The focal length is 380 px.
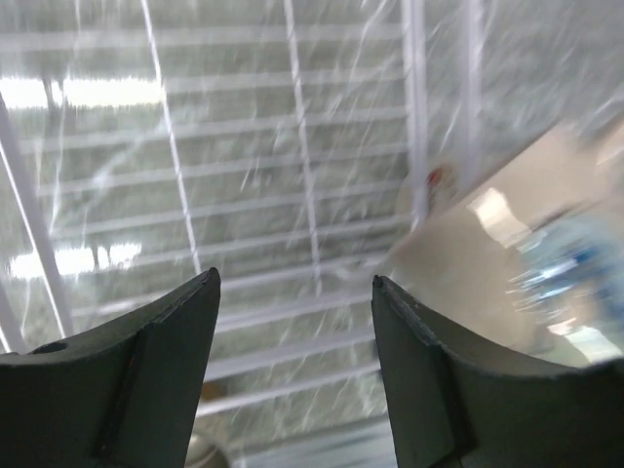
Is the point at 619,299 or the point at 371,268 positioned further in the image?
the point at 371,268

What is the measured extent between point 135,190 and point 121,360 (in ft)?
0.76

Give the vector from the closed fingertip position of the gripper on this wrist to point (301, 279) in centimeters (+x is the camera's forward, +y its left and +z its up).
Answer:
(18.8, 0.2, -2.0)

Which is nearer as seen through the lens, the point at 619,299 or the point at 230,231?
the point at 619,299

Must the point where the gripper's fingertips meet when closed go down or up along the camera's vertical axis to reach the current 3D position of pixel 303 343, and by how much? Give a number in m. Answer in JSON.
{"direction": "down", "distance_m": 0.082}

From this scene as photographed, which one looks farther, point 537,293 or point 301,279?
point 301,279

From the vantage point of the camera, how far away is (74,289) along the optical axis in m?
0.28

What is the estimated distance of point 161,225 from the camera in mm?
291

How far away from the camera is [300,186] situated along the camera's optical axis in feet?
1.04

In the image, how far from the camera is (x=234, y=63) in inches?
10.92

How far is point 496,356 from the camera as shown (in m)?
0.07

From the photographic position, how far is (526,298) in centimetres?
13.0

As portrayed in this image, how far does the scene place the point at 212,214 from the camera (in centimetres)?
30.0

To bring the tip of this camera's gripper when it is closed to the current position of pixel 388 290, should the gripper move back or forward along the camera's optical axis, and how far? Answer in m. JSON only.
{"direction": "back", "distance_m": 0.023}

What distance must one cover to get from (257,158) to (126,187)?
99 mm

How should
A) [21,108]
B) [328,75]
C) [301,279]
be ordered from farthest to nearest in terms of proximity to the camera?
[301,279] → [328,75] → [21,108]

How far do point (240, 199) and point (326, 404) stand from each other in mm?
223

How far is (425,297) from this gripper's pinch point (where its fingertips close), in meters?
0.05

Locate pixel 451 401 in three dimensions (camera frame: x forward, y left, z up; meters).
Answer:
(0.067, -0.025, -0.029)

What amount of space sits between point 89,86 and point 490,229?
0.865ft

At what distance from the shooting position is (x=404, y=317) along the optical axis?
102mm

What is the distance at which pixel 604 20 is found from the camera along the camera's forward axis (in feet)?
1.19

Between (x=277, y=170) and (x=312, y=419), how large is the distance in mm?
249

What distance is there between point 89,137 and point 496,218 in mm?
262

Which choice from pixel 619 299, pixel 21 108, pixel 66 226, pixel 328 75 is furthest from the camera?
pixel 328 75

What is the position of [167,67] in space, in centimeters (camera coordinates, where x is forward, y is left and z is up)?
(26.5, 10.0, 11.8)

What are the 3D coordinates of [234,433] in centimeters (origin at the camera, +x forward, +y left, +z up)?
(35.8, 7.2, -18.6)
